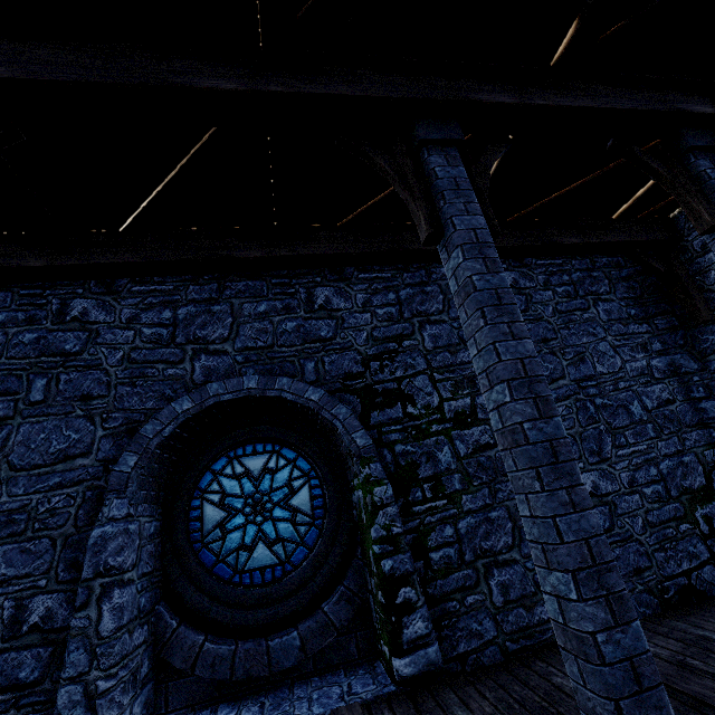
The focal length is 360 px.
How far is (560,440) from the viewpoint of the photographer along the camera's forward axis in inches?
97.1

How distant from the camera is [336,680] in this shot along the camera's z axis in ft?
14.6

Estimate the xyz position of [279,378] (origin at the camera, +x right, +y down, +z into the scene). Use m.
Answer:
(-1.11, 0.30, 5.11)

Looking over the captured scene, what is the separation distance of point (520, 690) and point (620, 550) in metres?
2.54

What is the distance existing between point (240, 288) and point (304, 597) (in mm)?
4668

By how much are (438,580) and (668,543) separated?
11.5ft

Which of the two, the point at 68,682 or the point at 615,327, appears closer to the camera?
the point at 68,682

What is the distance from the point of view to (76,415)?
182 inches

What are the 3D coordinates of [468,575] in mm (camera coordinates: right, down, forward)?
(1422, 2795, 4574)

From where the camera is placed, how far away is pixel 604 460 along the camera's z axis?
18.0 ft

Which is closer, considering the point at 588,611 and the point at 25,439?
the point at 588,611

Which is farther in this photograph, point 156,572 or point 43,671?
point 156,572

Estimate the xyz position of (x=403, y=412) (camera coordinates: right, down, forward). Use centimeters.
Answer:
(69, 82, 529)

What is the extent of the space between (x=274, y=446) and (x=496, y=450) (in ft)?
11.5

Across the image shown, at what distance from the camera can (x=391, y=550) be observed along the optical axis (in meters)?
4.32

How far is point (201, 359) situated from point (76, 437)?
1751mm

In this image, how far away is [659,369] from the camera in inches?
249

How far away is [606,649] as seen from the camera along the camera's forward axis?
2.01 m

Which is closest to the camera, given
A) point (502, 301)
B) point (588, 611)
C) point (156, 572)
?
point (588, 611)

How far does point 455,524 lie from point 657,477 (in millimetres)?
3413

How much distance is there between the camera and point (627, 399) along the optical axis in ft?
19.6

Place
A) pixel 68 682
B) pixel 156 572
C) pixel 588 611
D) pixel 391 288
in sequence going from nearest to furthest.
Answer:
1. pixel 588 611
2. pixel 68 682
3. pixel 156 572
4. pixel 391 288

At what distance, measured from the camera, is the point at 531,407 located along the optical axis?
8.30 feet
